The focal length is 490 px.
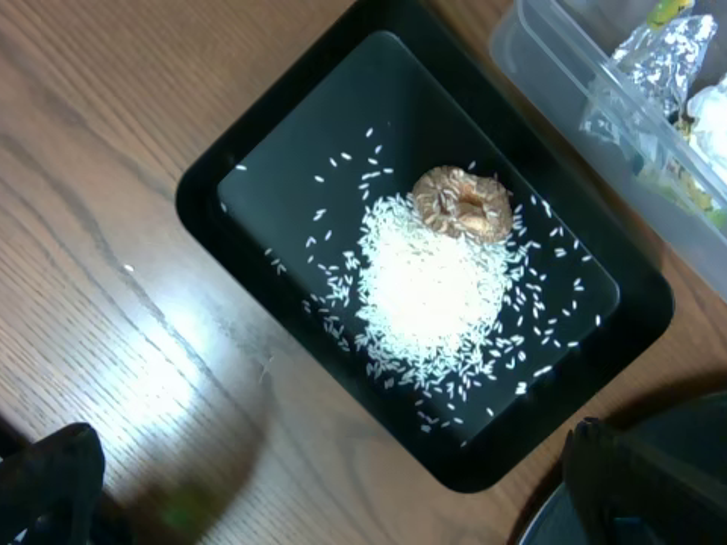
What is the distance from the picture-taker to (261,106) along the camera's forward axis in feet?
0.944

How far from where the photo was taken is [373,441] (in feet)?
1.145

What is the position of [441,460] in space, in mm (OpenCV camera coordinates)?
(53, 130, 341)

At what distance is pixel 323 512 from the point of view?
0.353m

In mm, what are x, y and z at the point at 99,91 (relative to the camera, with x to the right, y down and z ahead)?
(-171, -117, 307)

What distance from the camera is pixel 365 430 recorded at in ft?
1.141

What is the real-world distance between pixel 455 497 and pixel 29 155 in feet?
1.233

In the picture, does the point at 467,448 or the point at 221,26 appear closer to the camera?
the point at 221,26

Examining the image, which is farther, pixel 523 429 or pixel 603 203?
pixel 523 429

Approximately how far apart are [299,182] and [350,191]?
0.112 feet

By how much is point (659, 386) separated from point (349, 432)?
0.223 meters

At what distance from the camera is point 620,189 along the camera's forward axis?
337 millimetres

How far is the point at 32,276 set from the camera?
0.318 meters

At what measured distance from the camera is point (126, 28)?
30.4 centimetres

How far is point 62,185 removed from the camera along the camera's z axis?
0.312 metres

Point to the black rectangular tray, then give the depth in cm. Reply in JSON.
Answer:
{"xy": [303, 152], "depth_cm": 31.8}

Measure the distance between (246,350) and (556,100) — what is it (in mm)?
255
